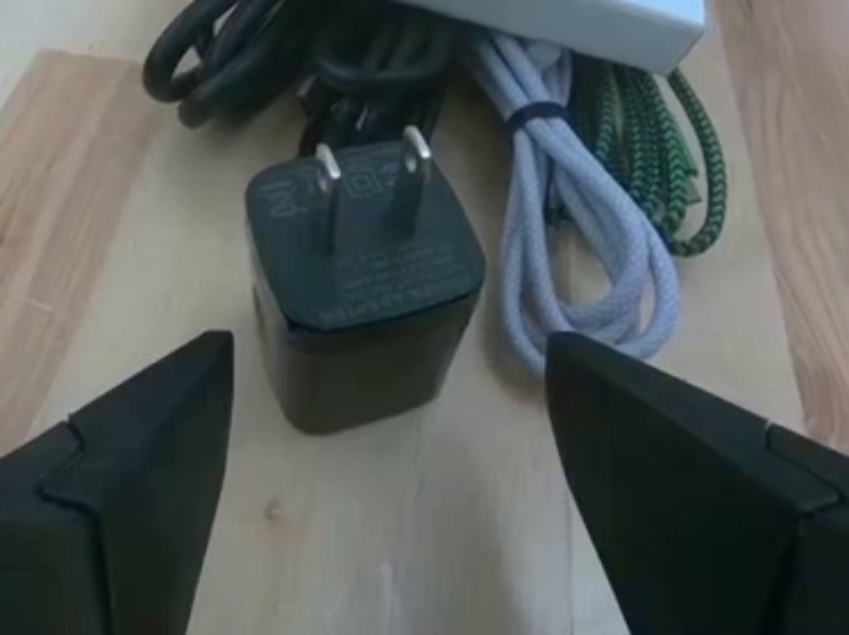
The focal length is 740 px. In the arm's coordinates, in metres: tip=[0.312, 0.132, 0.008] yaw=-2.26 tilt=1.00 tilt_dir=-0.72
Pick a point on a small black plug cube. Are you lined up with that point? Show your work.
Small black plug cube: pixel (362, 282)
Going straight down, the gripper lands at: (395, 354)
Offset right in the image ≈ -0.006 m
Offset up in the image ≈ 0.007 m
Image right, in the arm's axes = (cos(yaw), sin(yaw)) = (cos(-2.26), sin(-2.26)) = (-0.636, -0.772)
Image up, in the arm's axes = (-sin(yaw), cos(yaw)) = (0.772, -0.636)
Move = offset right × image right + offset up × image up = -0.006 × (-0.636, -0.772) + 0.007 × (0.772, -0.636) = (0.009, 0.000) m
Goal = tip + move = (0.312, 0.132) + (0.009, 0.000) = (0.321, 0.132) m
Distance to move = √(0.009² + 0.000²) = 0.009 m
Lined up (within 0.02 m)? 0.009 < 0.02, so yes
